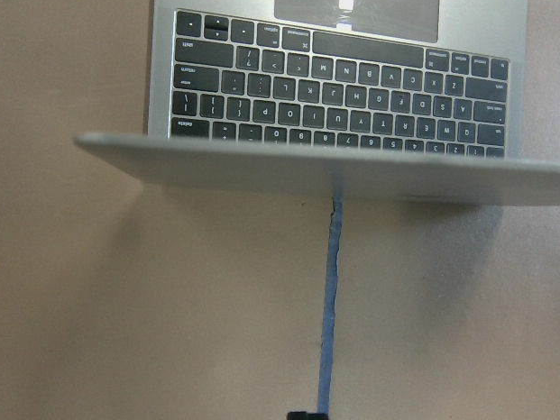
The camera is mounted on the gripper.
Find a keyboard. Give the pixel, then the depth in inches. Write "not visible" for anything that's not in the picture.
(337, 76), 12.7 inches
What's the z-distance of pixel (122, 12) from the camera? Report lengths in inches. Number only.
11.6
